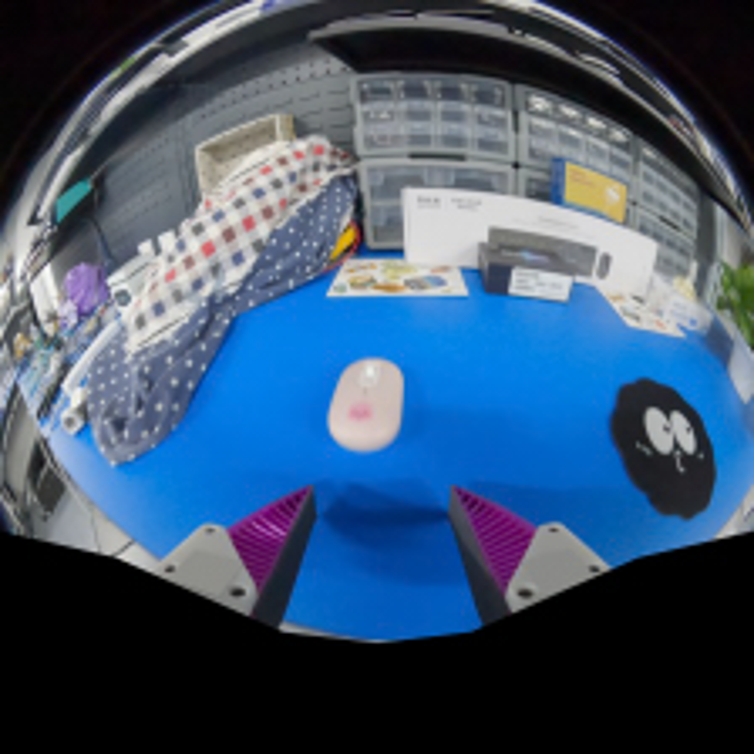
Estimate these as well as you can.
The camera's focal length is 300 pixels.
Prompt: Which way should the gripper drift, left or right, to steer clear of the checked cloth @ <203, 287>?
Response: right

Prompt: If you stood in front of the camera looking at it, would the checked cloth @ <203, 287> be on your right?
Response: yes

